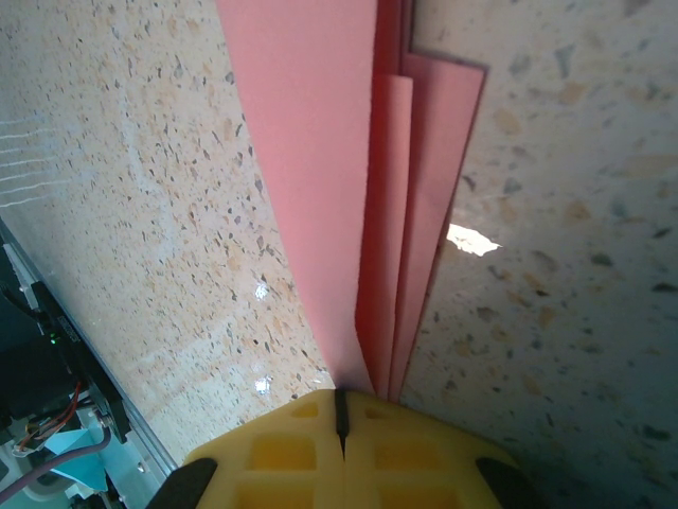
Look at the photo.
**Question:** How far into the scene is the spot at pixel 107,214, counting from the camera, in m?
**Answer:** 0.177

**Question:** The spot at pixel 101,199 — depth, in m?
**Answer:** 0.176

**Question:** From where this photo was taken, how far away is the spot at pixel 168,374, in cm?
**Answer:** 20.1

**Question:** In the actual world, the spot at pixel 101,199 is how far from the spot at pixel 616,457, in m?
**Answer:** 0.191

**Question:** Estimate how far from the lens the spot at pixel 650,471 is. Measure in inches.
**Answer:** 2.0

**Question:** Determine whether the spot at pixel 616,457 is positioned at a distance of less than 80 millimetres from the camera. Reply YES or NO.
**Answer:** YES.

